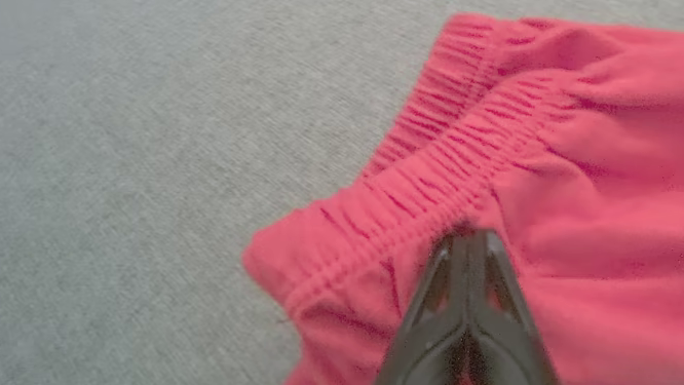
How far off is the spot at [309, 65] from whoever took this picture?
21.4 cm
Range to the gathered elastic waistband at [451, 158]?
12.3 cm
Need depth of the spot at [498, 305] from the camera.
8.0 cm
